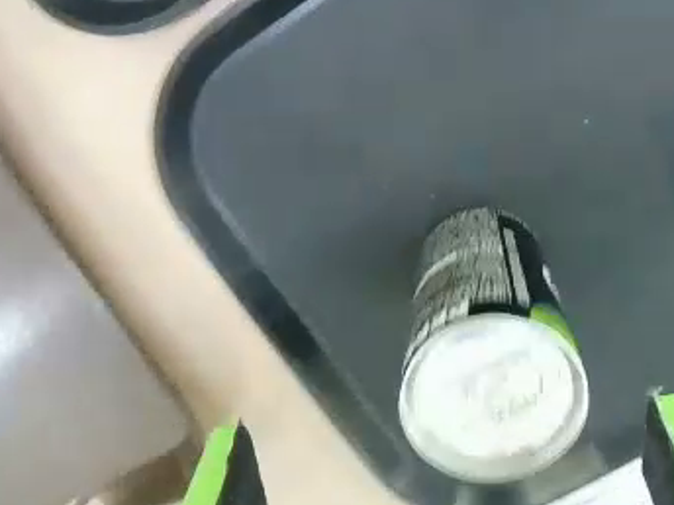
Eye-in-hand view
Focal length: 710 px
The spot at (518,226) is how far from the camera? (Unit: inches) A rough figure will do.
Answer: 11 inches
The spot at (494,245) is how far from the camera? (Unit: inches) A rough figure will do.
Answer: 9 inches
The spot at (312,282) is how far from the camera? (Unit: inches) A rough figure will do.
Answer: 12 inches
